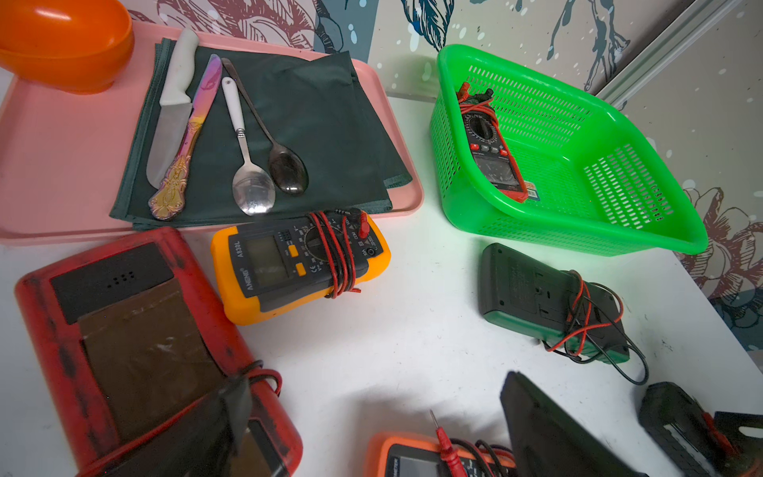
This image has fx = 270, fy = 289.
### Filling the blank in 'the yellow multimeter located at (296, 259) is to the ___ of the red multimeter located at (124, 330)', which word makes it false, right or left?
left

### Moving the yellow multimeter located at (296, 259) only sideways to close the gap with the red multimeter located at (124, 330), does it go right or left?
left

